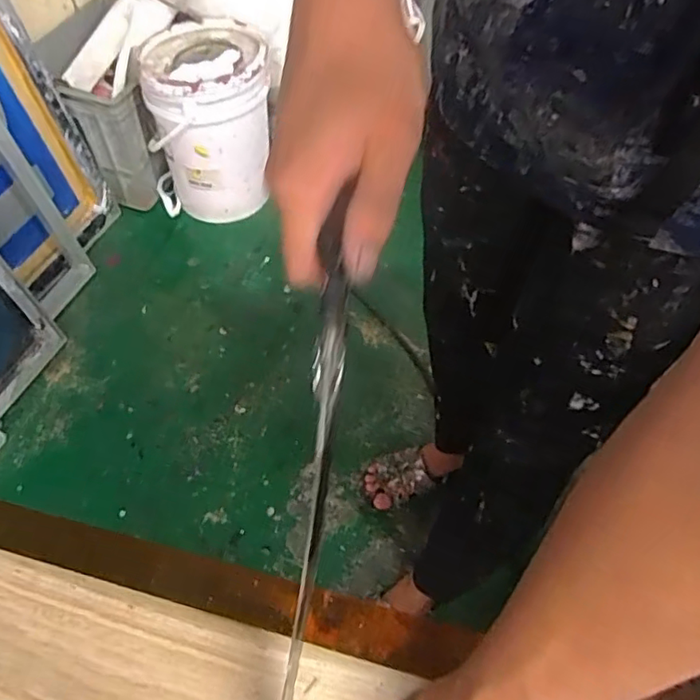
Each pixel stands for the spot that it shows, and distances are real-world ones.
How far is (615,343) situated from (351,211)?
1.070 feet

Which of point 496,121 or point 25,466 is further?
point 25,466

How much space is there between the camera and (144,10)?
155.6 cm

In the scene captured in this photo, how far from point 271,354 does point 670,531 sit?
3.820 ft

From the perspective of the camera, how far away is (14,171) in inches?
50.06

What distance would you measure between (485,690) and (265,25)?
4.949 feet

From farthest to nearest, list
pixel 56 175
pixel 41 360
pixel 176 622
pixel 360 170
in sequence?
pixel 56 175 → pixel 41 360 → pixel 176 622 → pixel 360 170

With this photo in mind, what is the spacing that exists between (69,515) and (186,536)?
240mm

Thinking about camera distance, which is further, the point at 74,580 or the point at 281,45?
the point at 281,45

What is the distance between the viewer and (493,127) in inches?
18.12

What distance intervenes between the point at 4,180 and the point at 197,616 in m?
1.27

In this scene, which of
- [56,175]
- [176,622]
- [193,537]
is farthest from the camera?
[56,175]

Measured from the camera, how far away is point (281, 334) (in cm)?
133.0

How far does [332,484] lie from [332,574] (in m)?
0.17

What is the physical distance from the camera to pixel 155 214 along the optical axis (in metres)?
1.58

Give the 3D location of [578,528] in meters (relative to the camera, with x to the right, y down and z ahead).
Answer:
(0.077, 0.064, 0.206)

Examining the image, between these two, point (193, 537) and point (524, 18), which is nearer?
point (524, 18)

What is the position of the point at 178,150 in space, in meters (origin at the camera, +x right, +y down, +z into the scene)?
(-0.428, -0.471, 1.383)

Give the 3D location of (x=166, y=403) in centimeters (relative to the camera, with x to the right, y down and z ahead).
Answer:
(-41.3, 12.5, 120.8)

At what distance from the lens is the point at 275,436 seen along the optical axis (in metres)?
1.17

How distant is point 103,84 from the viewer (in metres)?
1.54

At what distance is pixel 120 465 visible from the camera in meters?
1.11

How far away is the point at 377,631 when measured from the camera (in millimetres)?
939
